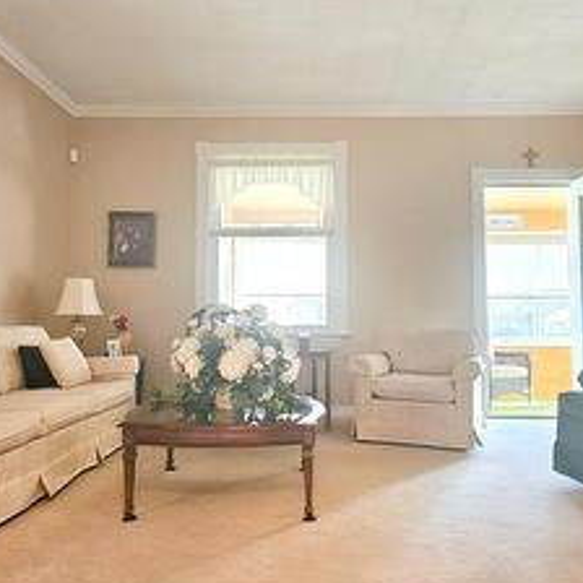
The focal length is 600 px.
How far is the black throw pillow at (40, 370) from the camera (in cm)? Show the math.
Endpoints: (37, 345), (37, 389)
Actual span: about 29.9 cm
Span in the image = 389 - 345 = 44 px
Distance = focal length * actual span / span in the image = 600 * 29.9 / 44 = 407.7 cm
